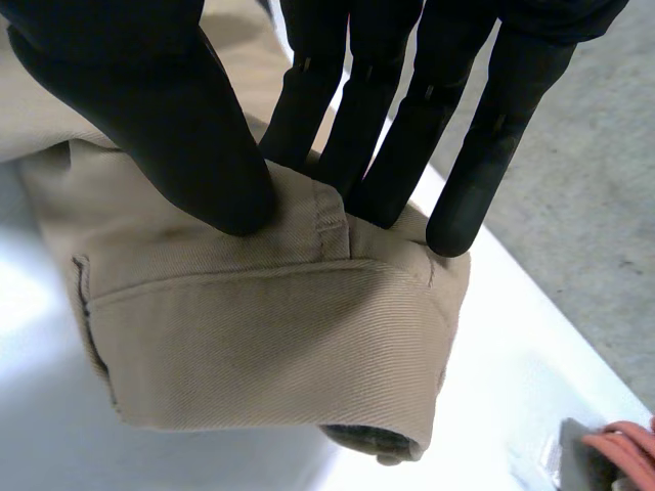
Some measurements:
Depth reading at the surface at (595,152)? A rough figure will do. Tell me briefly. -> Maybe 53 centimetres.
How much is the distance from the surface at (575,195) to the surface at (601,209)? A rough figure will do. Tell me briefly. -> Around 4 centimetres, point to point.
From where the camera is, is the surface at (575,195) the more distant one compared to the surface at (593,414)? -> yes
Report the point-to-point distance between the surface at (595,152) and the surface at (540,471). A rough figure will do. Tell me briefly. -> Close to 43 centimetres.
the surface at (601,209) vs the surface at (540,471), which is further away
Answer in a sentence. -> The surface at (601,209) is more distant.
I'm trying to figure out if the surface at (654,381) or the surface at (463,405) is closer to the camera. Which? Answer in a sentence. -> I'd say the surface at (463,405).
